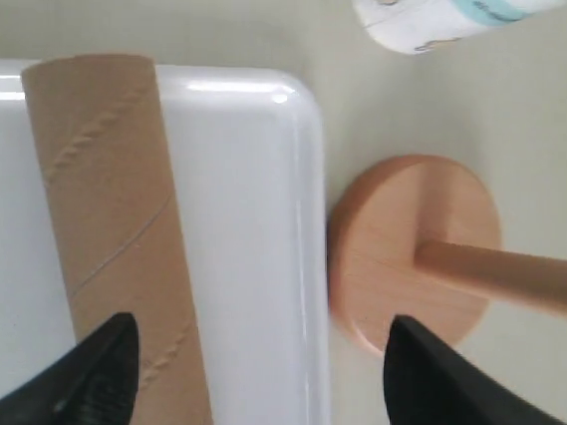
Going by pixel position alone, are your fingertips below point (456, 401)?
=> No
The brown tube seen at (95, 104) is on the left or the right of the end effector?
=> Left
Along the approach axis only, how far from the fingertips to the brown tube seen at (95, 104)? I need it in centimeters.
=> 8.0cm
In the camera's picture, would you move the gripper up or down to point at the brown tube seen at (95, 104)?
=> Up
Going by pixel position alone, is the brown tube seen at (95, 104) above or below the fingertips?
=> Above
